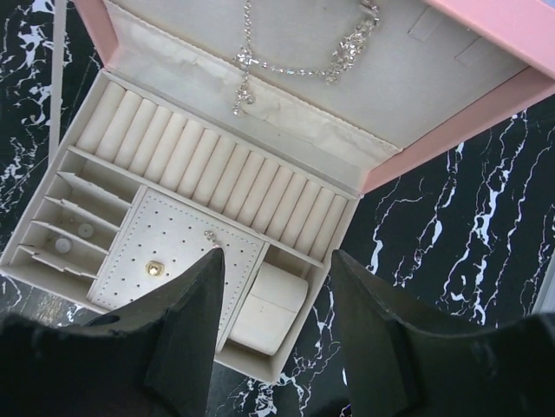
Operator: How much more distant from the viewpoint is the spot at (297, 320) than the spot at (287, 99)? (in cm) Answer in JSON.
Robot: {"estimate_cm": 4.4}
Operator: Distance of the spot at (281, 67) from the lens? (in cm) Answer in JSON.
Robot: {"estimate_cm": 20.9}
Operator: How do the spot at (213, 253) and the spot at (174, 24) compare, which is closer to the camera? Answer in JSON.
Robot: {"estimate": "spot at (213, 253)"}
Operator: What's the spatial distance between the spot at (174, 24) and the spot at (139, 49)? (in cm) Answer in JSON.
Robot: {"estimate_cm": 5.0}
